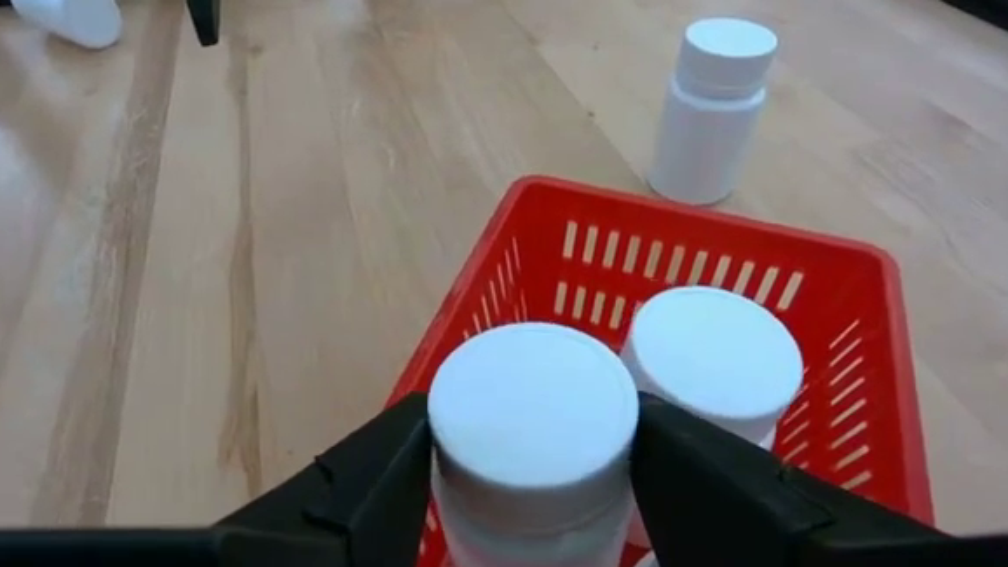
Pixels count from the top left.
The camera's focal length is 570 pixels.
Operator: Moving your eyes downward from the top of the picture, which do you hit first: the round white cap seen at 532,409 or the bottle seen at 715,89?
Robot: The bottle.
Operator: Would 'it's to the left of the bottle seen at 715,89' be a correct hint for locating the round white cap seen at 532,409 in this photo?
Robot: Yes.
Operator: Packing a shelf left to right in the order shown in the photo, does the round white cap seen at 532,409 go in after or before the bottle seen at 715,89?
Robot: Before.
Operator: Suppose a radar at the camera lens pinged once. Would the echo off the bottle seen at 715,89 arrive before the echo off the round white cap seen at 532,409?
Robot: No.
